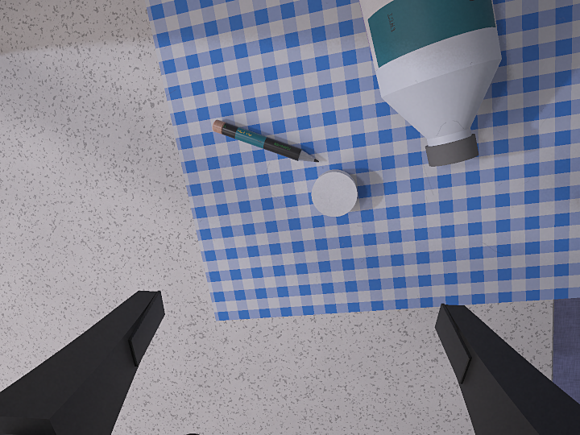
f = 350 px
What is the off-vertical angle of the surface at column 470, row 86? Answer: About 52°.
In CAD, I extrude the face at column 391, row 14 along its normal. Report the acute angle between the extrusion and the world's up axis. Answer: About 40°.
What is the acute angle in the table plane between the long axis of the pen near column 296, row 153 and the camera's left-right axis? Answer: About 18°.
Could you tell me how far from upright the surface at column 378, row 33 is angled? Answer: About 28°.
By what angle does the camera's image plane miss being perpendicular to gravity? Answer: About 17°.
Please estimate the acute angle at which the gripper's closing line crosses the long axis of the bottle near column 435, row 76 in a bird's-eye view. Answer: About 72°.
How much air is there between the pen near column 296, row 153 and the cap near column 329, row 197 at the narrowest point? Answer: About 1 cm.
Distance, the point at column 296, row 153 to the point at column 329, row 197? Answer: About 4 cm.
